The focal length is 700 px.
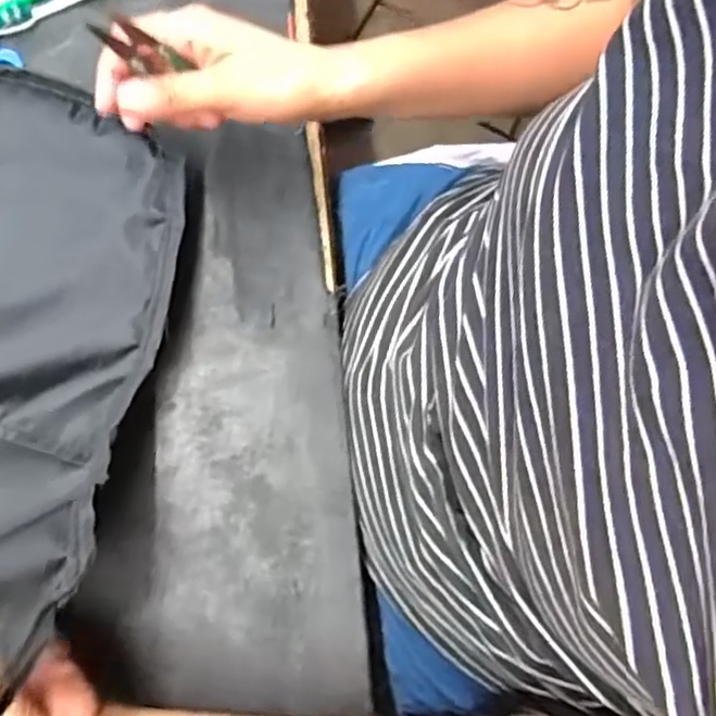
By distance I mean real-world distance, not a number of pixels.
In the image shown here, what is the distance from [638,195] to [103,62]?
0.835 ft

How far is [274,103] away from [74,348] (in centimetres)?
16.5

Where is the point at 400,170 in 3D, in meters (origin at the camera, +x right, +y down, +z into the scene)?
(0.029, -0.150, 0.536)

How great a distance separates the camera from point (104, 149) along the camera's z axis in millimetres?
377

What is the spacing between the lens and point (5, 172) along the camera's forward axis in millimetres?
365

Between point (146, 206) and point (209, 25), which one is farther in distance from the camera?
point (146, 206)

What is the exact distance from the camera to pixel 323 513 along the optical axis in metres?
0.416

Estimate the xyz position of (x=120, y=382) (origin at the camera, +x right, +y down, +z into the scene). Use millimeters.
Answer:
(-126, 11, 357)

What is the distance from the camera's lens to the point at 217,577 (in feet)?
1.330

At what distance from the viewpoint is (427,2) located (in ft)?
4.585

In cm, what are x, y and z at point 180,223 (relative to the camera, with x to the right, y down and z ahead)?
(-10.2, -7.7, 37.6)

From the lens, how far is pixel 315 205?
0.435 m

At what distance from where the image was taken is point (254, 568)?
40.9 centimetres

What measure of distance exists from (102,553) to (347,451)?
148mm

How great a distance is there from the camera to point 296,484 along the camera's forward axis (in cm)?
41.5

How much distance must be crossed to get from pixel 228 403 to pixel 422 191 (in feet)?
0.699

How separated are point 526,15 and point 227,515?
12.75 inches

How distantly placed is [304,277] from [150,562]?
0.183 meters

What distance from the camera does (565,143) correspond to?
0.882ft
